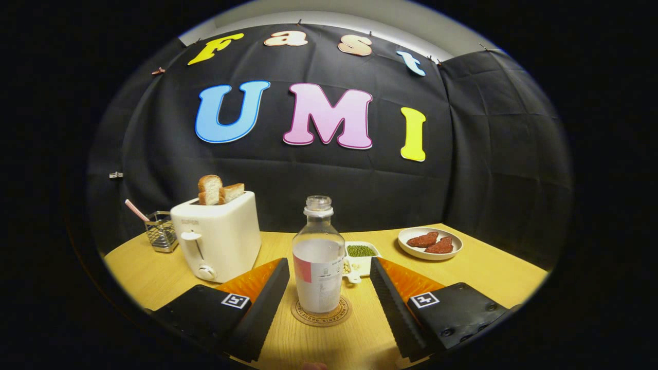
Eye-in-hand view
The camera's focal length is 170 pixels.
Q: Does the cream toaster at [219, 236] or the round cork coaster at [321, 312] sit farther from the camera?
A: The cream toaster
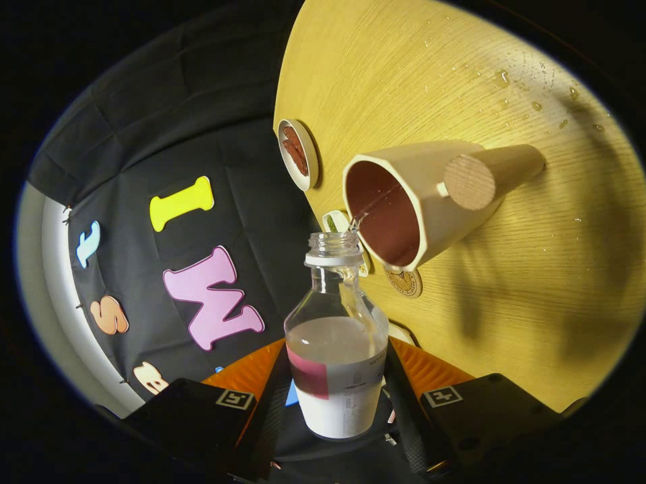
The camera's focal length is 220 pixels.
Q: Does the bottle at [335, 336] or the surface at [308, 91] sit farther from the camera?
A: The surface at [308, 91]
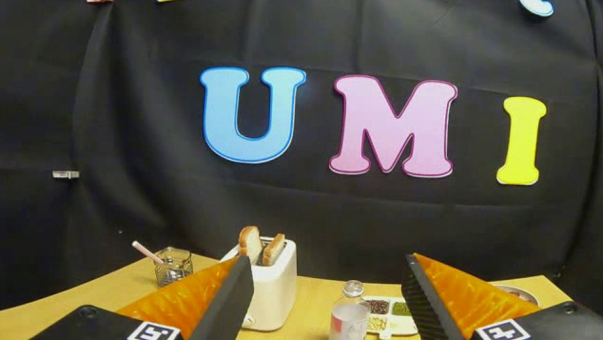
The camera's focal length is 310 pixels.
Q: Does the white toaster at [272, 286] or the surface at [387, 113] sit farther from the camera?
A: The surface at [387, 113]
